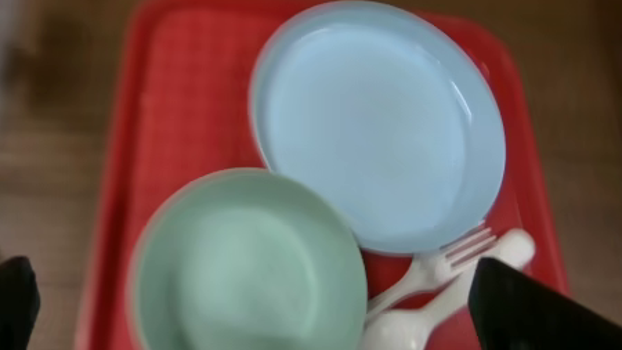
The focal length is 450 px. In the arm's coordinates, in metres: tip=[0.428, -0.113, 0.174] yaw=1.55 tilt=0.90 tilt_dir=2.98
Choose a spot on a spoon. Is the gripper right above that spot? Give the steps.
Spoon: pixel (400, 328)
Where the gripper would land: (199, 310)
Error right in the picture ≈ 0.118 m
Error up in the picture ≈ -0.009 m
Picture right, in the arm's axes = (cos(yaw), sin(yaw)) = (cos(1.55), sin(1.55)) = (0.021, 1.000)
Picture up, in the arm's axes = (-sin(yaw), cos(yaw)) = (-1.000, 0.021)
Move = error right · picture right + error up · picture up = 0.118 · (0.021, 1.000) + (-0.009) · (-1.000, 0.021) = (0.011, 0.118) m
Target = tip + move = (0.428, -0.113) + (0.011, 0.118) = (0.439, 0.005) m
Length of the move = √(0.011² + 0.118²) = 0.119 m
Lined up (within 0.02 m)? 0.119 ≥ 0.02, so no
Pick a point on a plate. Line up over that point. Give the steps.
Plate: pixel (378, 125)
Where the gripper would land: (199, 310)
Error right in the picture ≈ 0.119 m
Error up in the picture ≈ 0.126 m
Picture right, in the arm's axes = (cos(yaw), sin(yaw)) = (cos(1.55), sin(1.55)) = (0.021, 1.000)
Picture up, in the arm's axes = (-sin(yaw), cos(yaw)) = (-1.000, 0.021)
Move = error right · picture right + error up · picture up = 0.119 · (0.021, 1.000) + 0.126 · (-1.000, 0.021) = (-0.124, 0.122) m
Target = tip + move = (0.428, -0.113) + (-0.124, 0.122) = (0.304, 0.009) m
Length of the move = √((-0.124)² + 0.122²) = 0.174 m
Lined up to begin with (within 0.02 m)? 0.174 ≥ 0.02, so no
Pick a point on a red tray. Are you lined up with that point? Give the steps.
Red tray: pixel (203, 24)
Where the gripper would land: (199, 310)
Error right in the picture ≈ -0.010 m
Error up in the picture ≈ 0.196 m
Picture right, in the arm's axes = (cos(yaw), sin(yaw)) = (cos(1.55), sin(1.55)) = (0.021, 1.000)
Picture up, in the arm's axes = (-sin(yaw), cos(yaw)) = (-1.000, 0.021)
Move = error right · picture right + error up · picture up = -0.010 · (0.021, 1.000) + 0.196 · (-1.000, 0.021) = (-0.196, -0.006) m
Target = tip + move = (0.428, -0.113) + (-0.196, -0.006) = (0.232, -0.119) m
Length of the move = √((-0.196)² + (-0.006)²) = 0.196 m
Lined up (within 0.02 m)? 0.196 ≥ 0.02, so no
